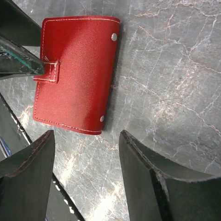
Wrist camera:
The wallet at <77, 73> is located 6 centimeters from the end effector's fingertips.
